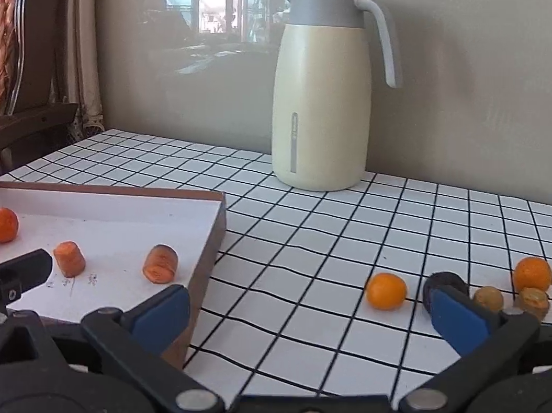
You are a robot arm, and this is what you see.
(1) What's the grasp width for the small orange seen at [387, 288]?
A. 2.2 cm B. 1.4 cm C. 5.1 cm D. 3.3 cm
Solution: D.
(2) Tell me the distance between the small orange seen at [387, 288] and the cream thermos jug seen at [323, 69].
A. 27.9 cm B. 45.2 cm
Solution: A.
(3) Quick one: depth of the tray?
A. 71.6 cm B. 40.6 cm C. 126.2 cm D. 222.4 cm
Solution: B.
